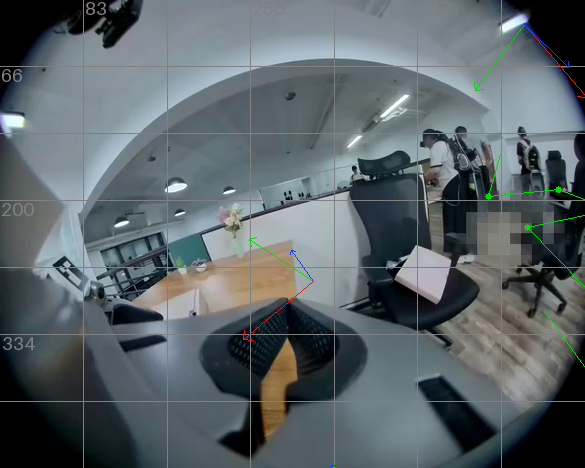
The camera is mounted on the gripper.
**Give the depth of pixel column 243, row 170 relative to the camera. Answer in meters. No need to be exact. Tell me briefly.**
Roughly 5.4 meters from the viewpoint.

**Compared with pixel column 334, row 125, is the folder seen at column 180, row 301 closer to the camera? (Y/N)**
Y

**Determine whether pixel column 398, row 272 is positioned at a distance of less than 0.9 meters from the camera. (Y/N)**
Y

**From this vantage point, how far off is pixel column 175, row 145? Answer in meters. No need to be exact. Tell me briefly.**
Around 2.7 meters.

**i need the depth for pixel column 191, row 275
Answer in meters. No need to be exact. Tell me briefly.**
Roughly 0.7 meters from the viewpoint.

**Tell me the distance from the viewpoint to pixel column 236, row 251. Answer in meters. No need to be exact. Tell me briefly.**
Depth: 0.8 meters.

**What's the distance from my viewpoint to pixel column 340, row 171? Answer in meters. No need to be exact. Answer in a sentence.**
That's 5.6 meters.

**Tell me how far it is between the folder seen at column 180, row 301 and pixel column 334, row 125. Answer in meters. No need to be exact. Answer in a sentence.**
I get 5.6 meters.

